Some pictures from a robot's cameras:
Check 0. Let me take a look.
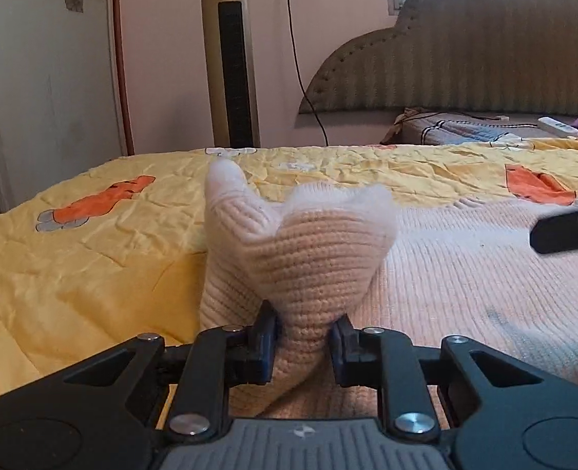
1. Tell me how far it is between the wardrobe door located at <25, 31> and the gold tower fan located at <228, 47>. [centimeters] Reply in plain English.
Estimated: 60.9 centimetres.
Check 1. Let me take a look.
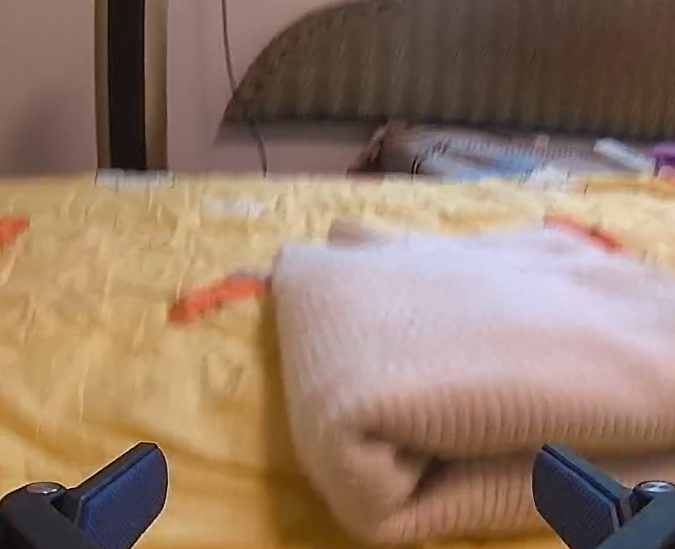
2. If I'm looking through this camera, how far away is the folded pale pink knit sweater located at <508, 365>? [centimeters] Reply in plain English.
Approximately 20.9 centimetres.
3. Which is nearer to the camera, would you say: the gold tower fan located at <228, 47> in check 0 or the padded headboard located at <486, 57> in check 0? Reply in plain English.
The gold tower fan is closest.
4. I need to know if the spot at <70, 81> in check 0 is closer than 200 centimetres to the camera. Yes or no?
yes
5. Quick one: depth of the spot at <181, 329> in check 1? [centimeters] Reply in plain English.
36.9 centimetres or so.
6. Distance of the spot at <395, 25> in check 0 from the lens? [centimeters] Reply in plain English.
128.5 centimetres or so.
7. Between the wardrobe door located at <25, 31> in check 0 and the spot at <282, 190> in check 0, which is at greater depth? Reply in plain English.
The wardrobe door located at <25, 31> in check 0, it's more distant.
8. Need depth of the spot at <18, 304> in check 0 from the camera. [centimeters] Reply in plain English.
Close to 24.5 centimetres.
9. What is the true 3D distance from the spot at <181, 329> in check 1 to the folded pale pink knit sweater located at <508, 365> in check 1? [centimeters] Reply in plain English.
roughly 22.2 centimetres
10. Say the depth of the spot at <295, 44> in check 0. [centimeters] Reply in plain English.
Its depth is about 135.5 centimetres.
